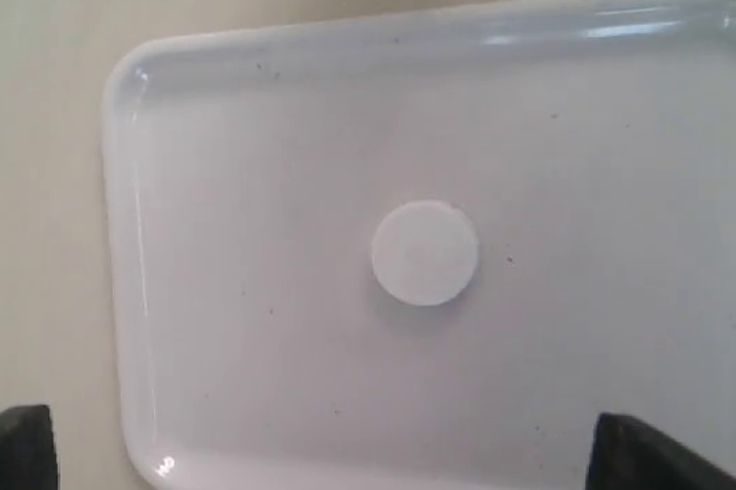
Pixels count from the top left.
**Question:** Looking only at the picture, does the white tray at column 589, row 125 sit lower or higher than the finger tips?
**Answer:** The white tray at column 589, row 125 is higher in the picture.

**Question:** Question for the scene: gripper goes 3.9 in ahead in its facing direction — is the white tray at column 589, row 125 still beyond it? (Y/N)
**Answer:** Y

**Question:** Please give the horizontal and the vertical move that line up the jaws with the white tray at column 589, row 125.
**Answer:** 3.7 in to the right and 1.5 in up, roughly.

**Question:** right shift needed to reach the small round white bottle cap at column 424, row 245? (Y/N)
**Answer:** Y

